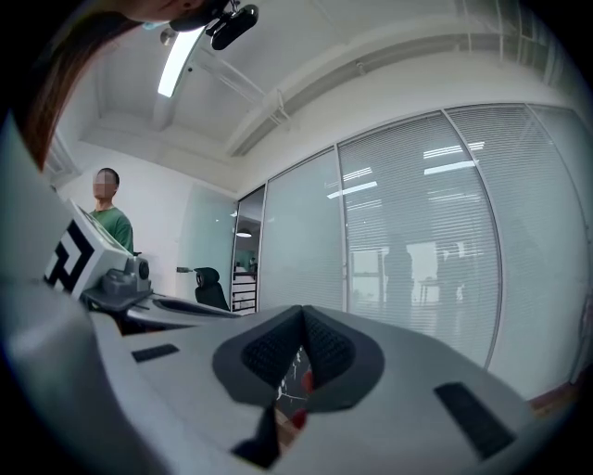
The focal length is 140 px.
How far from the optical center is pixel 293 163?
5.199ft

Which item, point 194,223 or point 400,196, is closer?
point 400,196

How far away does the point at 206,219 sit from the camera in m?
1.947

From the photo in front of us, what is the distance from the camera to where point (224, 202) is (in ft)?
7.328

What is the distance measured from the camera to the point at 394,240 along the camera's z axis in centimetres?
83.4

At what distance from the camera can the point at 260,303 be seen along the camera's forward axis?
5.022ft

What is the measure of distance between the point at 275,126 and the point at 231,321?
288.1 cm

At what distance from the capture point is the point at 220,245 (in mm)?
2109

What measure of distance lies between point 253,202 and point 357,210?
1783mm

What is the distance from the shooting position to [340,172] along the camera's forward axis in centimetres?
119.0

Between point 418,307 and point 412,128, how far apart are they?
53.61 inches

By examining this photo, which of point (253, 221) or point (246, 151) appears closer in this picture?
point (253, 221)

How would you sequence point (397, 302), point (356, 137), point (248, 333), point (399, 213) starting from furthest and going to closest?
point (356, 137) > point (399, 213) > point (397, 302) > point (248, 333)

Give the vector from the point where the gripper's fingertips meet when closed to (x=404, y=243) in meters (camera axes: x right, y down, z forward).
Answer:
(0.682, 0.001, 0.681)

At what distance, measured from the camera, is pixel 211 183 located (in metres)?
2.119

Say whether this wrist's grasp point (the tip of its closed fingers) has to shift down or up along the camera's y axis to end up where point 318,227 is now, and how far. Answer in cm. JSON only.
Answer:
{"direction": "up", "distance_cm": 12.1}

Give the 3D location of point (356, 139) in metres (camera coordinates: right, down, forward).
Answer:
(0.533, -0.922, 1.138)

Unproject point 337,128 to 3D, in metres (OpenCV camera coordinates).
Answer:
(0.408, -1.181, 1.296)

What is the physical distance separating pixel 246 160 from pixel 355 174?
7.842 feet

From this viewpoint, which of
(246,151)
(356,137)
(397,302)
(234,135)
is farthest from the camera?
(246,151)

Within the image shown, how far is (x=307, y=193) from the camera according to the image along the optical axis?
140.2 centimetres

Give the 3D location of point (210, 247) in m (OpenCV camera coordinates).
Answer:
(-1.414, 0.188, 1.965)

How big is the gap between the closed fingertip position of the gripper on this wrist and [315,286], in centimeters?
111.3

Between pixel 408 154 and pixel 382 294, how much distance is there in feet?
3.465

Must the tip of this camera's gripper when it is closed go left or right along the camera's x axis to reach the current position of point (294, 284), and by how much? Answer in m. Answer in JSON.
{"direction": "left", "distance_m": 0.056}

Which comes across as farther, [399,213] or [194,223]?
[194,223]

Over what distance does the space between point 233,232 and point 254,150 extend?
1642mm
